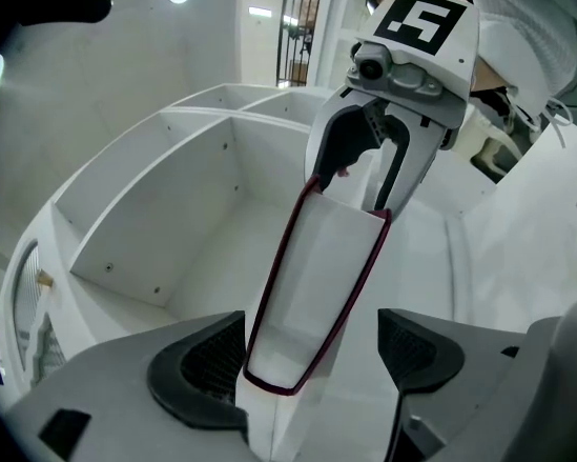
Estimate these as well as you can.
Of the spot at pixel (432,115) and the spot at pixel (163,239), the one sitting further away is the spot at pixel (163,239).
The image puts the spot at pixel (178,287) at a depth of 34.1 cm.
Checking the spot at pixel (191,117) against the spot at pixel (330,257), the one with less depth is the spot at pixel (330,257).
